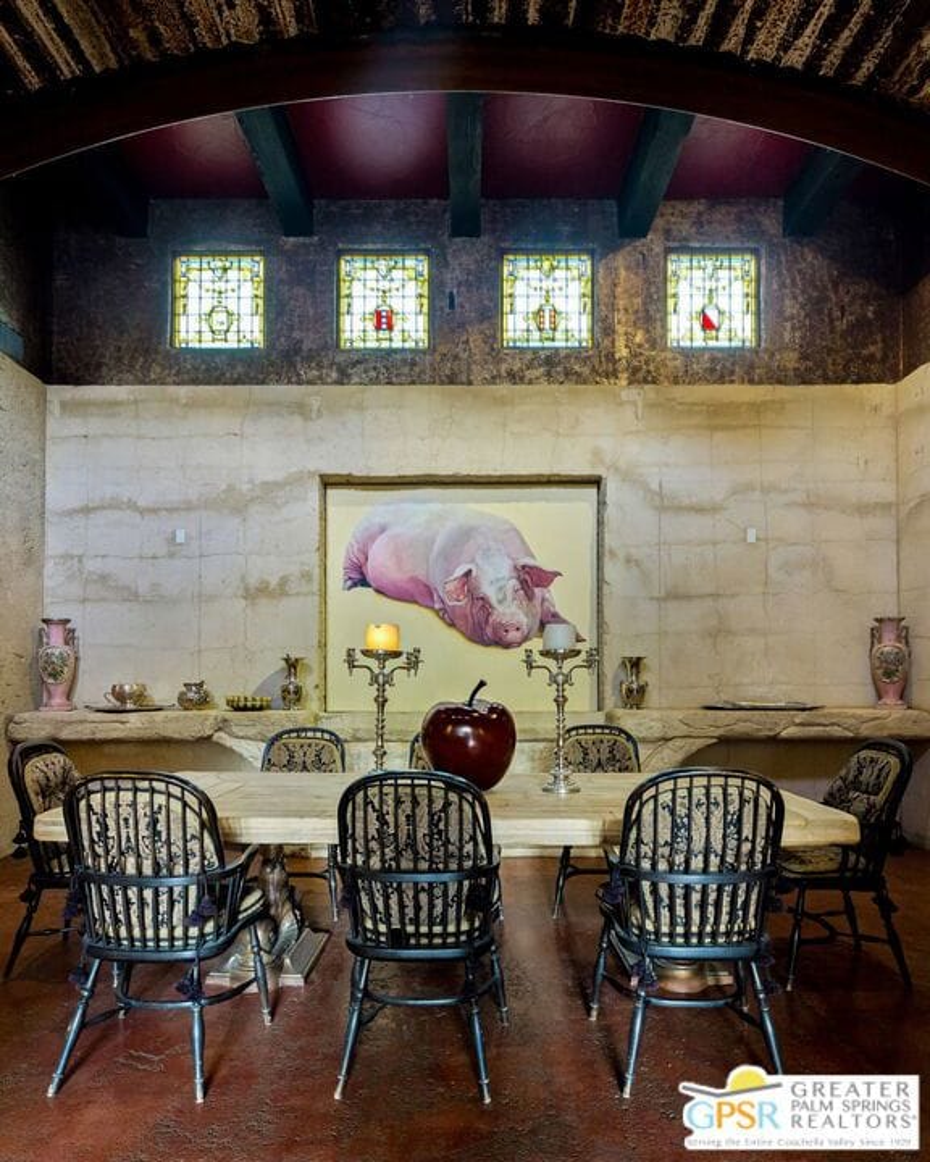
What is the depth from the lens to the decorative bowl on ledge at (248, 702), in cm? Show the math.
Edges: (225, 703), (271, 703)
Real span parallel to the image plane ≈ 31.3 cm
Span in pixels = 271 − 225 = 46 px
Focal length ≈ 850 px
Distance = focal length × real span ÷ span in pixels = 850 × 31.3 ÷ 46 = 578.4 cm
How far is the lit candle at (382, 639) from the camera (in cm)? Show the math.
Edges: (364, 637), (400, 637)
Real span parallel to the image plane ≈ 14.9 cm
Span in pixels = 400 − 364 = 36 px
Distance = focal length × real span ÷ span in pixels = 850 × 14.9 ÷ 36 = 351.8 cm
